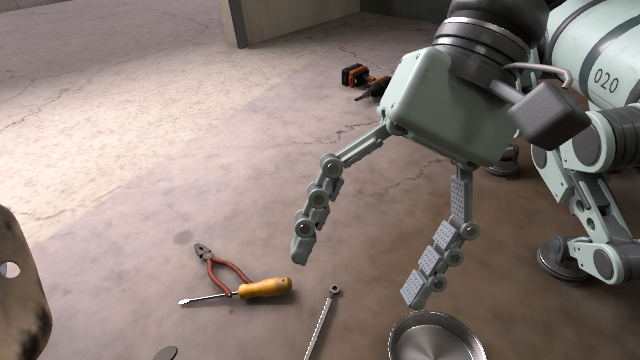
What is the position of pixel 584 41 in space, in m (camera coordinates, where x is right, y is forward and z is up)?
(0.498, 0.653, 0.261)

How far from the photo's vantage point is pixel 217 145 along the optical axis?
47.25 inches

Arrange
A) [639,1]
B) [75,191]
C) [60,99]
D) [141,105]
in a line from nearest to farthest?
[639,1]
[75,191]
[141,105]
[60,99]

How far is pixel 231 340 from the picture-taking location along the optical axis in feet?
2.087

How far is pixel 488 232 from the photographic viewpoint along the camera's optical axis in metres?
0.800

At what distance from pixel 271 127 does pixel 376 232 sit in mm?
636

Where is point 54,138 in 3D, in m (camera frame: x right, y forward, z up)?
(-1.016, 1.327, 0.159)

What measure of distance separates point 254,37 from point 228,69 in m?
0.459

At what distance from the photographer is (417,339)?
0.602 m

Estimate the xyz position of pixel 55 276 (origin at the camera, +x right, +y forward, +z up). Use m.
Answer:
(-0.599, 0.785, -0.219)

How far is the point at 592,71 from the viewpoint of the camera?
624mm

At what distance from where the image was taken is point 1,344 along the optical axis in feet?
0.979

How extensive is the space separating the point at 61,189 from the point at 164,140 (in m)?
0.346

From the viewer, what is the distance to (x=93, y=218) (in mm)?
937

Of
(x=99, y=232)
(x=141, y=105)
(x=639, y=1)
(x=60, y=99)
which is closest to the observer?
(x=639, y=1)

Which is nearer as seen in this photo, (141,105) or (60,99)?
(141,105)

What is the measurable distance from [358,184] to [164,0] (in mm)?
3781

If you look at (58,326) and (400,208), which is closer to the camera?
(58,326)

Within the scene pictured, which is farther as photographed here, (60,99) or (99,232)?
(60,99)

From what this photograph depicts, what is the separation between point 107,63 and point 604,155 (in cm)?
236.6

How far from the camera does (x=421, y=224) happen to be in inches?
32.88

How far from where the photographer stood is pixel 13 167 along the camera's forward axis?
117.7 centimetres

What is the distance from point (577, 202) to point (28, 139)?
1745mm
